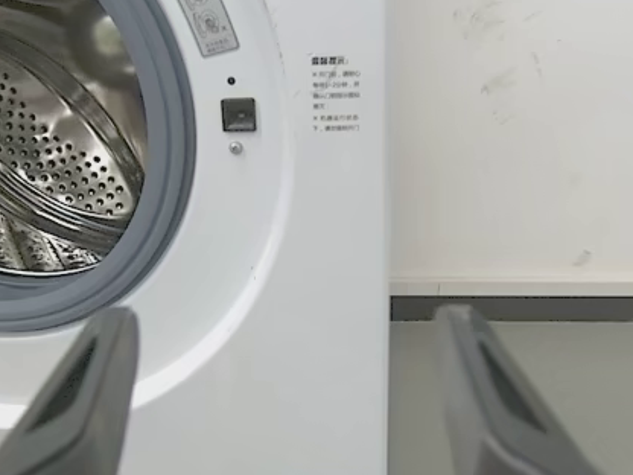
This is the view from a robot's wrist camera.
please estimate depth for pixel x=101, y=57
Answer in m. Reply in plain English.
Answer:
Measured from the camera, pixel x=101, y=57 is 0.867 m away.
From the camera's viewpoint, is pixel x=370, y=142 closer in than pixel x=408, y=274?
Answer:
Yes
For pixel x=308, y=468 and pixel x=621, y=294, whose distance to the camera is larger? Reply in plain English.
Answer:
Comparing pixel x=621, y=294 and pixel x=308, y=468, the more distant object is pixel x=621, y=294.
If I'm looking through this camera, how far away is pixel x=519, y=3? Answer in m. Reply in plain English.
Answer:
In camera coordinates, pixel x=519, y=3 has a depth of 1.013 m.
